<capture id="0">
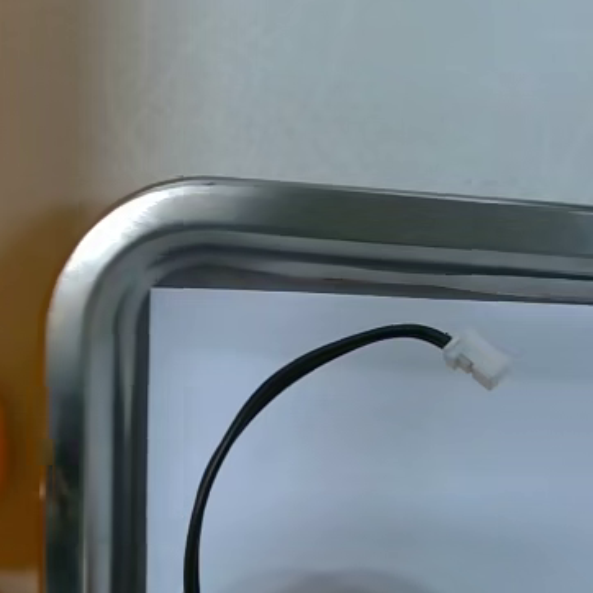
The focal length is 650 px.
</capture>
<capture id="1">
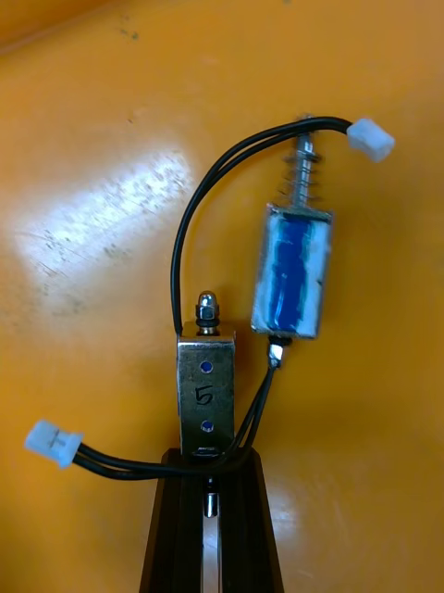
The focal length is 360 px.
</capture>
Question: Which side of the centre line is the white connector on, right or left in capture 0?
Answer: Right.

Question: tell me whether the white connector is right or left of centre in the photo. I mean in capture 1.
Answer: Left.

